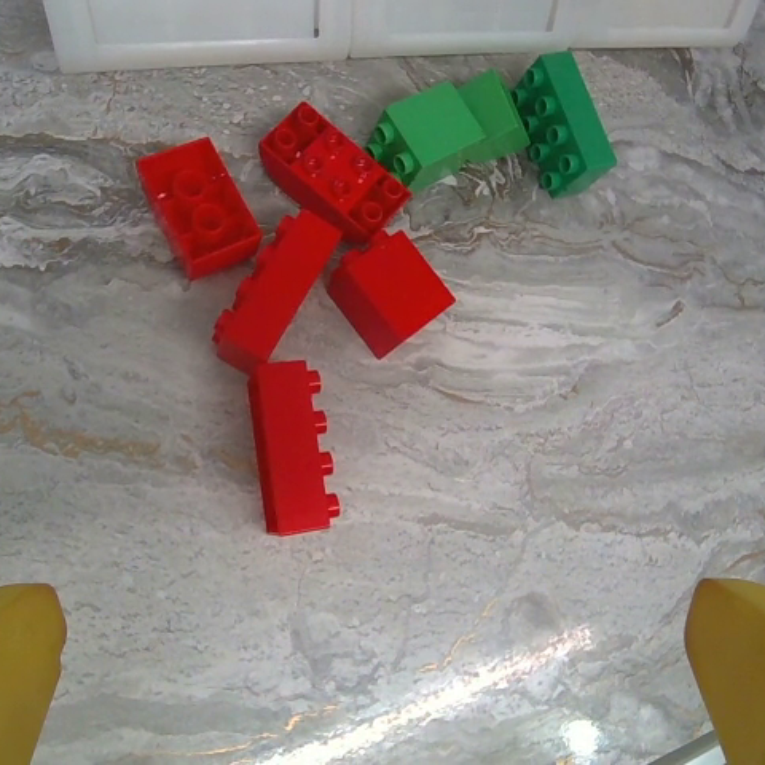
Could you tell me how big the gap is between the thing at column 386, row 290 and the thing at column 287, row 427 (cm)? 3.4
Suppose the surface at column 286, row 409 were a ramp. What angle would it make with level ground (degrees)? 3
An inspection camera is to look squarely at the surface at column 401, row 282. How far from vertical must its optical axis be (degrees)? 1
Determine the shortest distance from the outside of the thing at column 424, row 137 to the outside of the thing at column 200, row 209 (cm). 6.8
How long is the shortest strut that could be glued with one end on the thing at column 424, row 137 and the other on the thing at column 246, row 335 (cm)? 4.6
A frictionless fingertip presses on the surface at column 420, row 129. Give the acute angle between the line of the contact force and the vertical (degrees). 1
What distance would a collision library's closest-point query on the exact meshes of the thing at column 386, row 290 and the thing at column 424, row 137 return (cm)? 3.3
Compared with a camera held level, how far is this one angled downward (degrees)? 68
